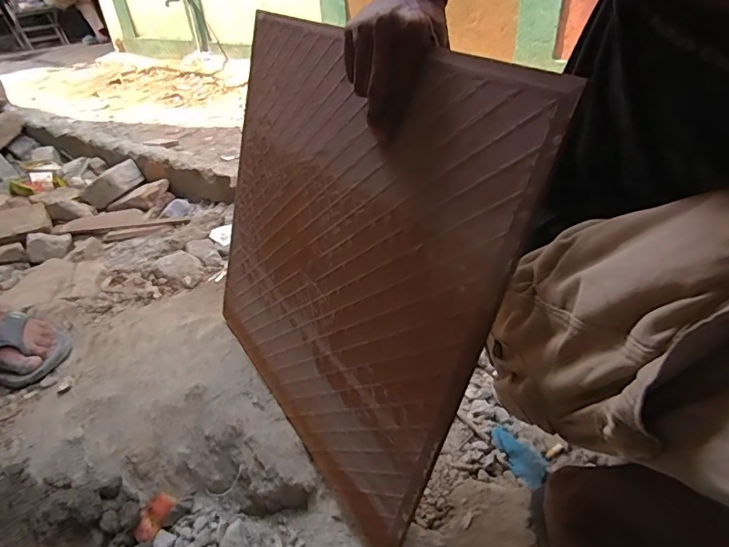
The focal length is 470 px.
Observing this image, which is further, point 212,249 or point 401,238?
point 212,249

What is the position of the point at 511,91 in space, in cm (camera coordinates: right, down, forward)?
(9.9, -12.3, 32.4)

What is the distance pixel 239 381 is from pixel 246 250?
194mm

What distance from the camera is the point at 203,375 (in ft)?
2.24

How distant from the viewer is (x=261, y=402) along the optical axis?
0.66 meters

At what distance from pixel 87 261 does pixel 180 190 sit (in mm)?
378

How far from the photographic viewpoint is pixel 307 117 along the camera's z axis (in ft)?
1.78

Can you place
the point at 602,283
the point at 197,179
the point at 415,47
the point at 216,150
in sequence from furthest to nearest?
1. the point at 216,150
2. the point at 197,179
3. the point at 415,47
4. the point at 602,283

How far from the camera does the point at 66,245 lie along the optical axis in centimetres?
113.0

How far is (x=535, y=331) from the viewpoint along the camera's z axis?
34.3 centimetres

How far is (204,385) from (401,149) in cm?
45.3

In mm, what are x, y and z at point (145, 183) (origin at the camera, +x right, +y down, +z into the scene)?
(-649, -265, 1384)

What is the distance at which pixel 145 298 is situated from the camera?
939 millimetres

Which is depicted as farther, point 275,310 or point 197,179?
point 197,179

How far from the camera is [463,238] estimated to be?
0.36 meters

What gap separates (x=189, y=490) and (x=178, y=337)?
0.859 ft

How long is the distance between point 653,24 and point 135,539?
2.236 feet

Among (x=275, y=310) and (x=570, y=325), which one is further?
(x=275, y=310)

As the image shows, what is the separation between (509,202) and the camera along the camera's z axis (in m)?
0.33

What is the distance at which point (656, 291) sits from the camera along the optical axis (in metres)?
0.24

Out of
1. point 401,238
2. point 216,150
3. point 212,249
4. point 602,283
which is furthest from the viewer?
point 216,150

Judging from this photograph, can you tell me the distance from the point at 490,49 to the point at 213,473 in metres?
2.50

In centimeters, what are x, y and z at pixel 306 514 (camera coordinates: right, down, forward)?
(-7.4, 30.6, 59.2)
